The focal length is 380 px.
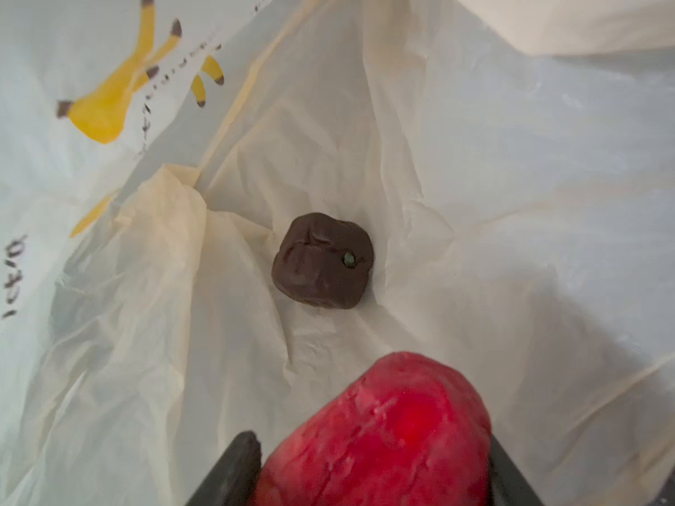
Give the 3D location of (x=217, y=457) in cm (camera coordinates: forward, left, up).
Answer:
(27.0, 8.2, -13.2)

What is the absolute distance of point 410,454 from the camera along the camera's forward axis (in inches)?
3.10

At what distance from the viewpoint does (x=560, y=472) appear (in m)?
0.173

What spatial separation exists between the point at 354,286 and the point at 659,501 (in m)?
0.171

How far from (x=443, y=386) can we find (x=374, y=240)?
170 mm

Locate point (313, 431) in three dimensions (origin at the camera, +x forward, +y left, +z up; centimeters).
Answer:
(8.8, 0.5, -3.8)

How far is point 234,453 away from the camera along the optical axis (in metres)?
0.092

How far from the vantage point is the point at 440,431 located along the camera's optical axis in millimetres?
81

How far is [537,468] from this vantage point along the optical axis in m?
0.176

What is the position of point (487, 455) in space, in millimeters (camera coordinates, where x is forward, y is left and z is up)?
(85, -35, -44)

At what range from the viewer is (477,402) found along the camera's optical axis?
90 mm

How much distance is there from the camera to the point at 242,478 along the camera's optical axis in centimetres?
8.6

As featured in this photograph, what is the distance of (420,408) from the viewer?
85mm

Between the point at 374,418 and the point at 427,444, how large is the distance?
12 millimetres

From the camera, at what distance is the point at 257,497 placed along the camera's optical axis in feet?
0.269
